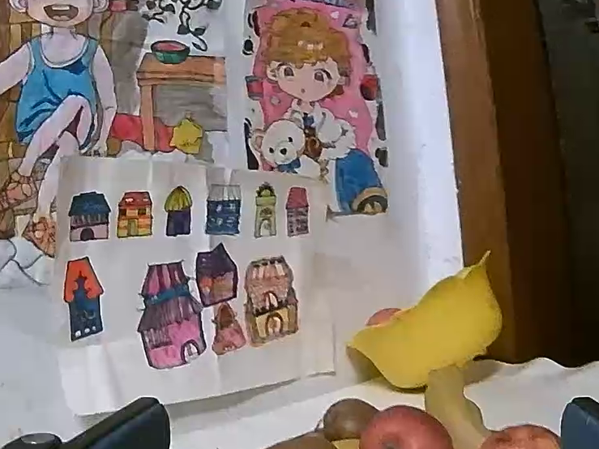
Q1. What sign is the banana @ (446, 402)'s horizontal offset from centre if leftward counts as positive, positive or negative?
A1. negative

Q2. If a hook dragged the dark red apple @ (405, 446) horizontally until it lined up with the picture's centre, would it move right or left?
A2. left

